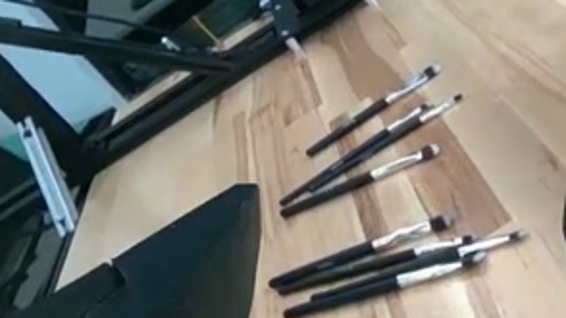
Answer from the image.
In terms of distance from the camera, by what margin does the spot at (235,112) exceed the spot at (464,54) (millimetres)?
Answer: 205 millimeters
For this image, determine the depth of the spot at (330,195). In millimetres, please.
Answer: 481 millimeters
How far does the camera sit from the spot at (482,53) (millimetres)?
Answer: 499 millimeters
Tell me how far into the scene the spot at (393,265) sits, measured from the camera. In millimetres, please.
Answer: 386 millimeters
